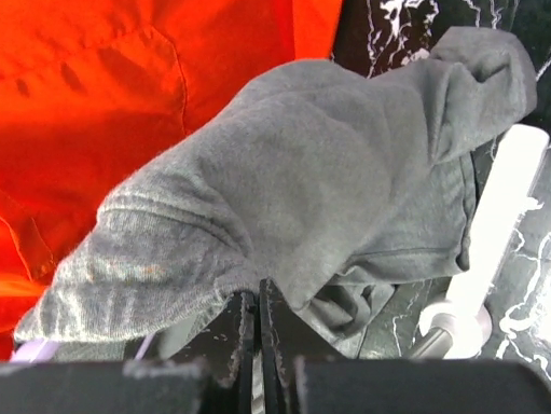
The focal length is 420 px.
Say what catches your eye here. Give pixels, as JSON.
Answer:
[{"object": "grey fabric shorts", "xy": [325, 178]}]

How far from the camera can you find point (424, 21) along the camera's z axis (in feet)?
1.186

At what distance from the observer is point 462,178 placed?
0.362 meters

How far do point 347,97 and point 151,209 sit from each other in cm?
13.6

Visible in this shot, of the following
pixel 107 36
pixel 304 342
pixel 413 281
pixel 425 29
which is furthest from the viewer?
pixel 413 281

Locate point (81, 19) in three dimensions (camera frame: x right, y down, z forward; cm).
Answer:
(-12.2, -11.7, 26.5)

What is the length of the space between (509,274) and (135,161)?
328 mm

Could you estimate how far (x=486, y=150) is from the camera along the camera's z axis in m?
0.354

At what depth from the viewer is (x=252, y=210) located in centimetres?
17.8

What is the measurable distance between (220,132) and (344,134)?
72 millimetres

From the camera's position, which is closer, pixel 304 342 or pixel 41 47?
pixel 304 342

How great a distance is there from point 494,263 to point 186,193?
0.983 ft

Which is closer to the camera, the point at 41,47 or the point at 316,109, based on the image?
the point at 316,109

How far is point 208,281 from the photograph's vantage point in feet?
0.453

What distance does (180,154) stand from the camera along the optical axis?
0.165 metres

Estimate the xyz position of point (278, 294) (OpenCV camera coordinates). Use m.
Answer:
(0.001, 0.025, 0.120)

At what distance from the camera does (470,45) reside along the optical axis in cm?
32.8

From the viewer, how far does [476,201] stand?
1.186 feet
